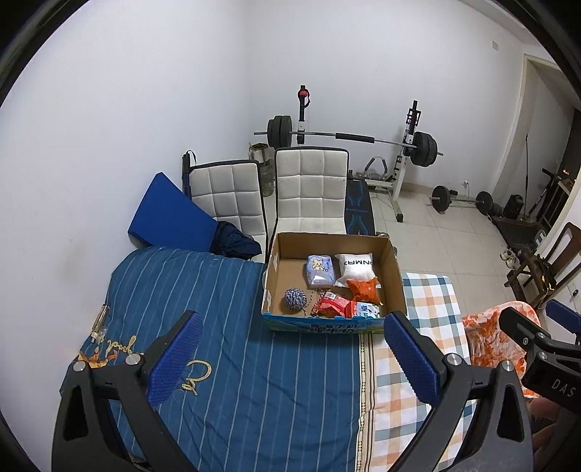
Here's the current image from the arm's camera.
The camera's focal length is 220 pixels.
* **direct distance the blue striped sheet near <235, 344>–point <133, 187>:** 67 cm.
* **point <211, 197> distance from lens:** 107 cm.
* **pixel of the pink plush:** Not in this picture.
